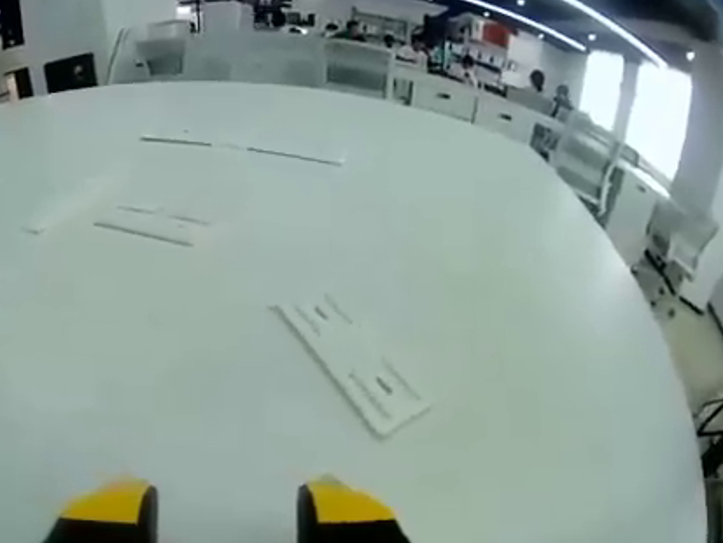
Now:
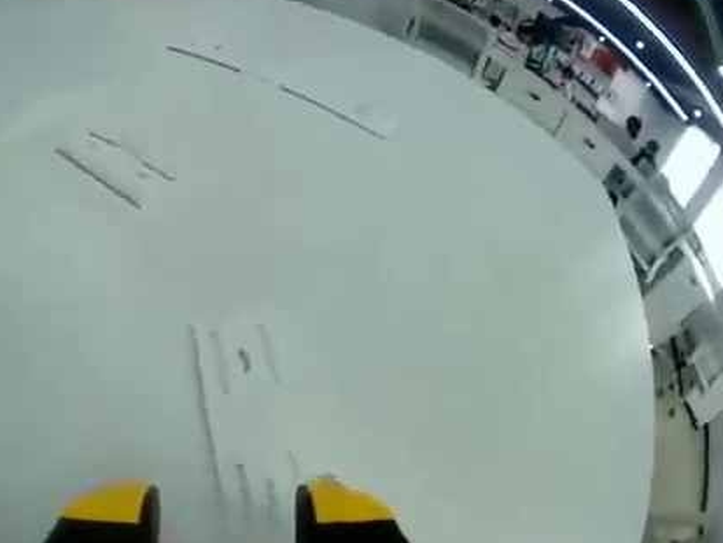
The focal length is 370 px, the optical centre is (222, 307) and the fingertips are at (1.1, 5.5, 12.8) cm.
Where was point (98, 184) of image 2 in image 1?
[148, 239]
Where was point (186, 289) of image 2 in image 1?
[258, 285]
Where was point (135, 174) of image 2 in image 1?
[176, 226]
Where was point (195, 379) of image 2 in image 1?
[292, 332]
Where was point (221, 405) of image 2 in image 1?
[320, 342]
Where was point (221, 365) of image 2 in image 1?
[308, 320]
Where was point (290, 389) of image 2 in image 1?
[364, 326]
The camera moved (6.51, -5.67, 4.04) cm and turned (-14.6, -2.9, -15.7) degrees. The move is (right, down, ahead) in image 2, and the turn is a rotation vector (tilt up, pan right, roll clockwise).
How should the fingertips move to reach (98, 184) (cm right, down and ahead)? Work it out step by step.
Same point in image 1: (148, 239)
Lens distortion: too large to triangulate
Depth ≈ 22.7 cm
Right of the camera ≈ -8.2 cm
Down from the camera ≈ -8.2 cm
From the fingertips = (right, down, depth) - fingertips = (-8.2, -8.2, 22.7) - (1.1, 5.5, 12.8) = (-9.3, -13.7, 9.9) cm
Between the fingers? no
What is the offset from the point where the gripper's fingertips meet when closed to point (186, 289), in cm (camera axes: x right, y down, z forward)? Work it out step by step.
Same point in image 1: (258, 285)
Lens distortion: small
With the camera's turn undone = (258, 285) rotated by (14.6, 2.9, 15.7) degrees = (297, 202)
Disparity in x = 297 - 186 = 111 px
Pixels from centre = 297 - 222 = 75 px
Depth = (focal length * move right - pixels from centre * move ahead) / disparity = (370 * 6.51 - 75 * 4.04) / 111 = (2408.7 - 303) / 111 = 2105.7 / 111 = 19.0 cm
Right of the camera = (x - centre x) * depth / focal length = (186 - 222) * 19.0 / 370 = -1.8 cm
Down from the camera = (y - centre y) * depth / focal length = (289 - 307) * 19.0 / 370 = -0.9 cm
From the fingertips = (right, down, depth) - fingertips = (-1.8, -0.9, 19.0) - (1.1, 5.5, 12.8) = (-2.9, -6.4, 6.2) cm
Between the fingers? no
